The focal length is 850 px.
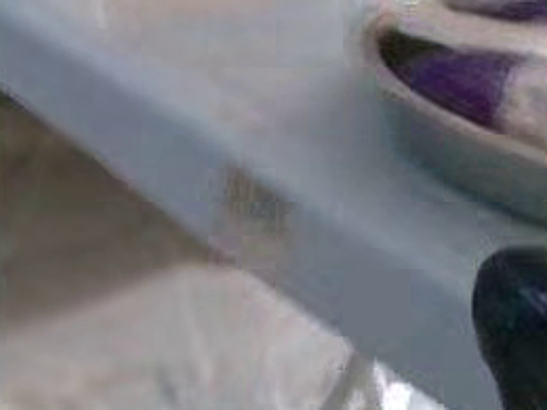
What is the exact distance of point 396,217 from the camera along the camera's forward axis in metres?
0.257

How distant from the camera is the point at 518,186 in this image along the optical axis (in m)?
0.256

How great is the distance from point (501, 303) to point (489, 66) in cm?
21.4

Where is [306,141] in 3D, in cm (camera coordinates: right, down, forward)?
(1.0, -2.1, 29.6)

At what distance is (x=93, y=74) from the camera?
0.330 metres

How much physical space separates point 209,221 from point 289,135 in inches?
1.58

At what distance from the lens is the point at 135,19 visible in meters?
0.375

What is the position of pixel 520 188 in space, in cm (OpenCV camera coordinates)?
(6.9, -0.5, 25.6)

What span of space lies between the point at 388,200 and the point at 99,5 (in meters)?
0.171

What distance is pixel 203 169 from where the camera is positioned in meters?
0.292

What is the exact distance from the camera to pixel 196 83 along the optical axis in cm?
32.8

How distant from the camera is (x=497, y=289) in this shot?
0.325 feet

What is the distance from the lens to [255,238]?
27.8 cm

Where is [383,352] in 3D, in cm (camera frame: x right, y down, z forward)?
(3.0, 4.2, 24.8)

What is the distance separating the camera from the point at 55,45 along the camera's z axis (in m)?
0.347

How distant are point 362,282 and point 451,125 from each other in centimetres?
5.3
